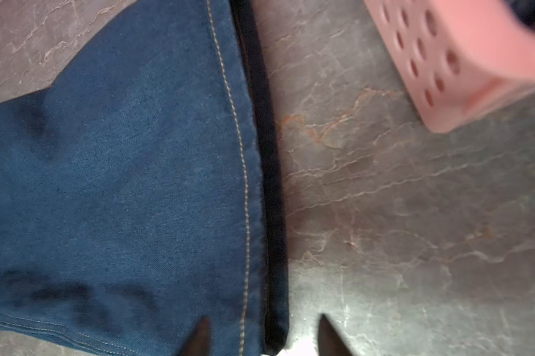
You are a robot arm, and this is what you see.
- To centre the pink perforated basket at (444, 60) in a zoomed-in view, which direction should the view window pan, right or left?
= right
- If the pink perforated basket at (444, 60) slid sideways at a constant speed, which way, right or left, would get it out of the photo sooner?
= right
